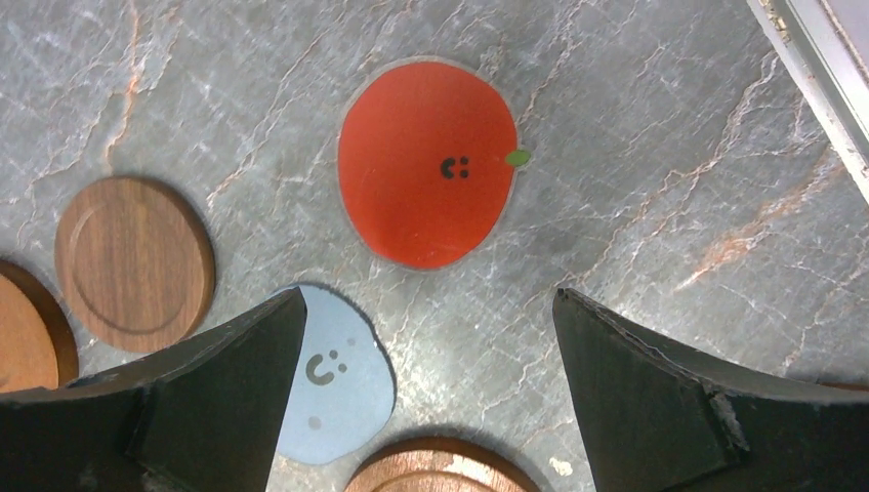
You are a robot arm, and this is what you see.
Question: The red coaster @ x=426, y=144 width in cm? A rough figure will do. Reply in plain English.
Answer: Looks like 8 cm.

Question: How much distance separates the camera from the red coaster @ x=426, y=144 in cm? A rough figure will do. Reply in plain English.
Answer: Estimated at 19 cm.

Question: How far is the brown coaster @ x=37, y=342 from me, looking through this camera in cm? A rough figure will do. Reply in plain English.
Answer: About 23 cm.

